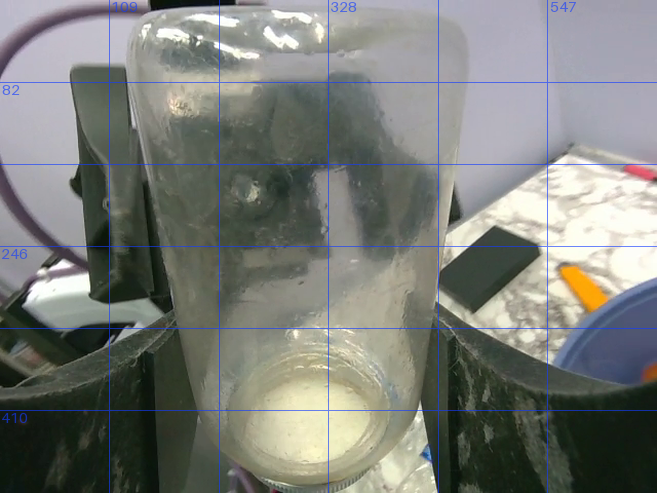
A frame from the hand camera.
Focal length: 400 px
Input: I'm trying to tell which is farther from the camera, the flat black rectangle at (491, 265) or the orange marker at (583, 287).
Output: The flat black rectangle
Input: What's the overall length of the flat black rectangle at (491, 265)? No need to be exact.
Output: About 0.16 m
